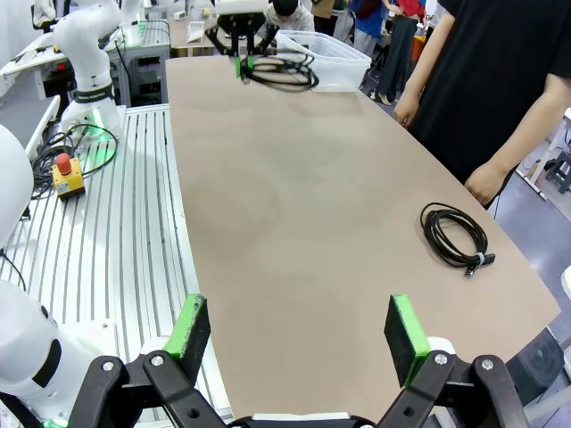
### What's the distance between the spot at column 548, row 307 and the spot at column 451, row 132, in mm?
545

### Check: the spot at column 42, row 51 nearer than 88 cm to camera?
No

